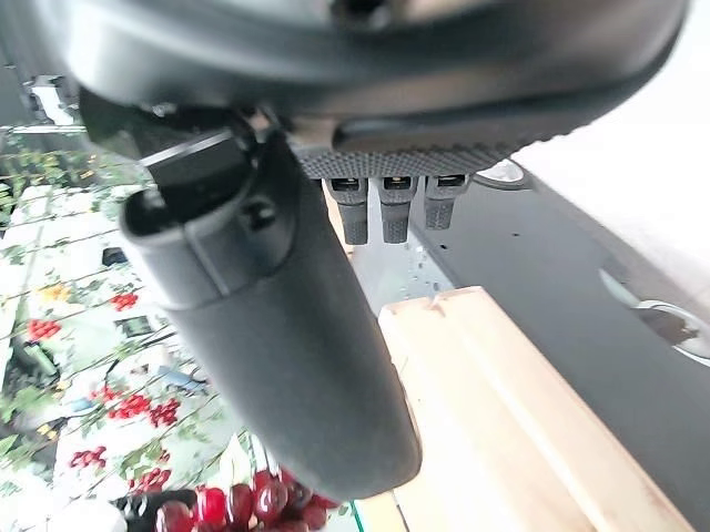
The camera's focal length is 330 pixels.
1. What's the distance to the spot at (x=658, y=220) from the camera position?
54.4 cm
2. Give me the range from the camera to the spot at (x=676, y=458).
31.6 cm
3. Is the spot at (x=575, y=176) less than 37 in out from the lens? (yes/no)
yes
